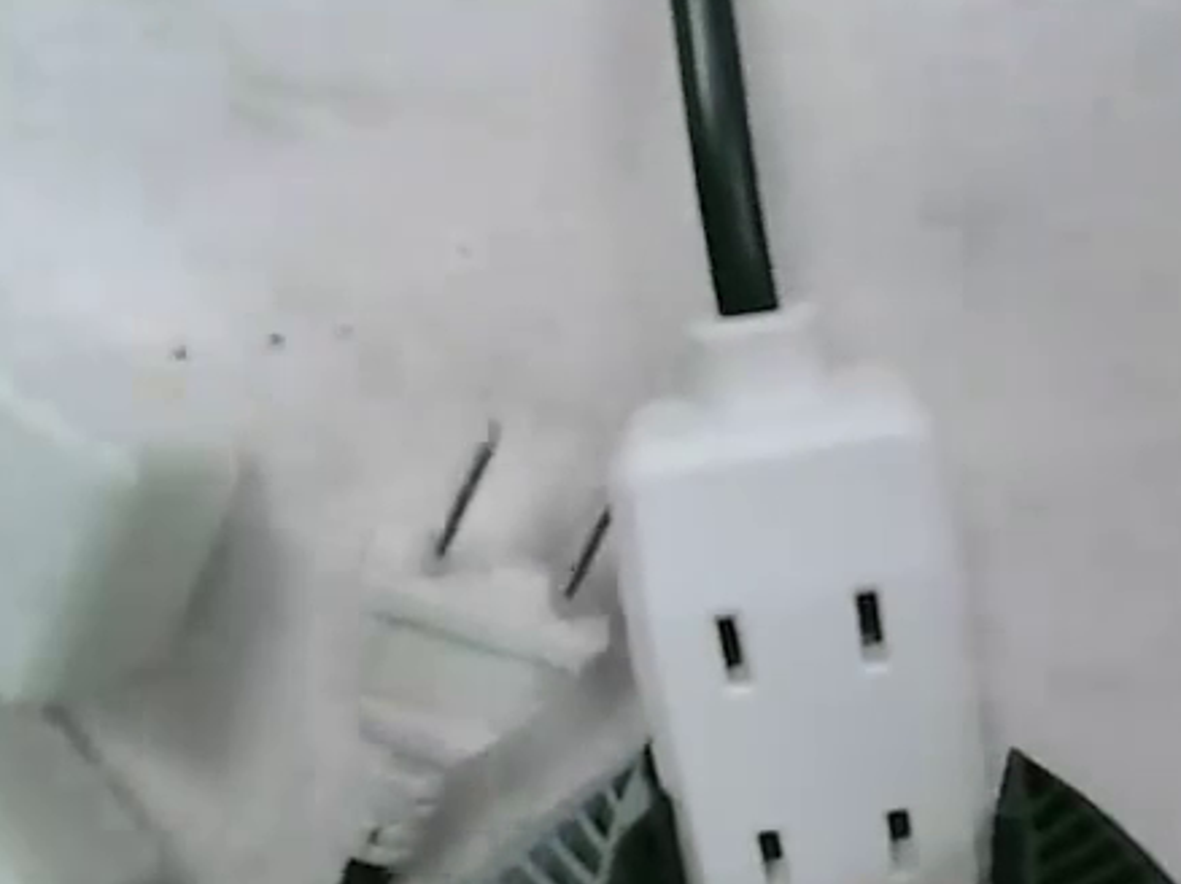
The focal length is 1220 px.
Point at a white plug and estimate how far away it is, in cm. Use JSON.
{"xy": [785, 545], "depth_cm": 10.7}
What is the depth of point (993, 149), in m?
0.113
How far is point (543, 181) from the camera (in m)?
0.118
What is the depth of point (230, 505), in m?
0.129
